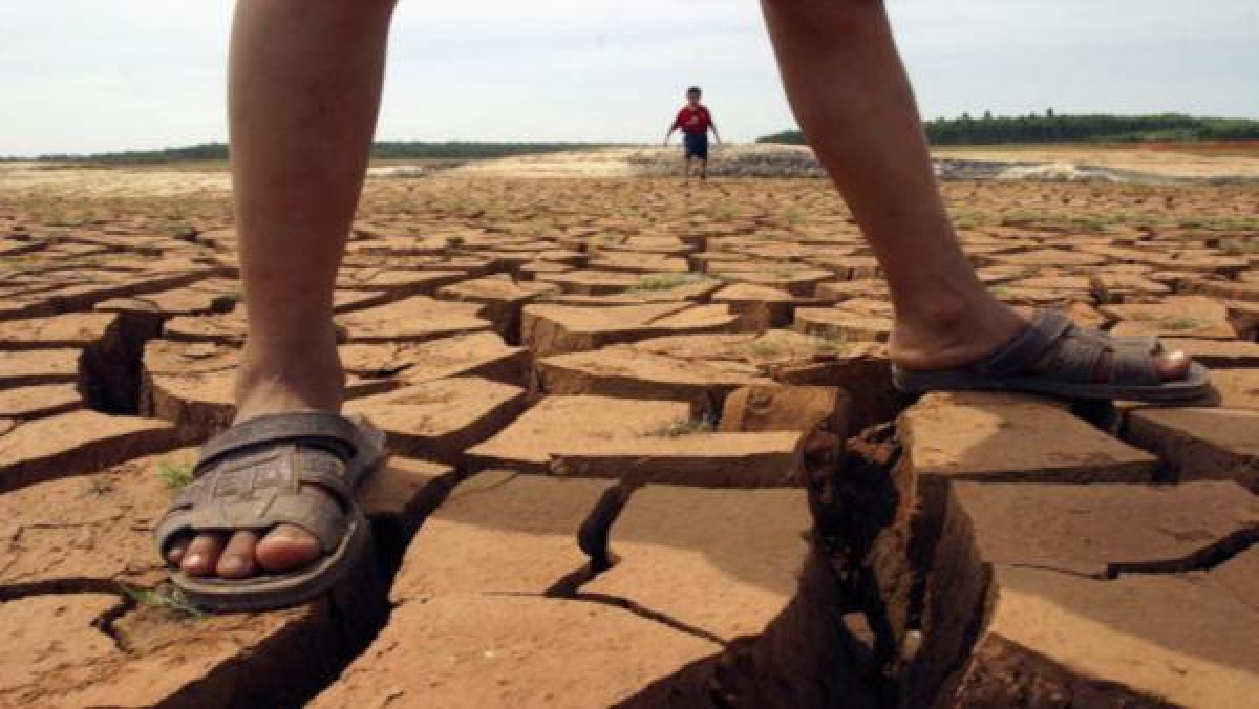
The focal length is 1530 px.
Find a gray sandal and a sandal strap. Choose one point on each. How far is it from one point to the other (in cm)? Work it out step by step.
Gray sandal: pixel (1064, 366), depth ≈ 98.7 cm
Sandal strap: pixel (273, 479), depth ≈ 78.6 cm
Difference in the image plane ≈ 46.7 cm
Depth difference = 98.7 − 78.6 = 20.1 cm
Distance = √(difference in the image plane² + depth difference²) = √(46.7² + 20.1²) = 50.8 cm
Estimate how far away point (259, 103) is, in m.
0.809
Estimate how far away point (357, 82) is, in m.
0.823
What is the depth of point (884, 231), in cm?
96.8
